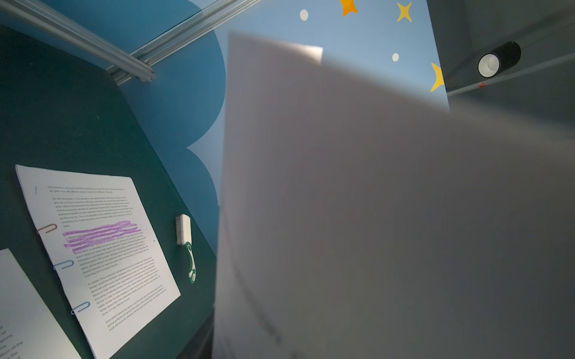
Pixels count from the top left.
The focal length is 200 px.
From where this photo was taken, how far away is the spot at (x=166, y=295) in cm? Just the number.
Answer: 45.1
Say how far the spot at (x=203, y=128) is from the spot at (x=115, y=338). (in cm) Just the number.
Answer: 53.7
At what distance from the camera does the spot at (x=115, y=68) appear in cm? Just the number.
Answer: 56.9
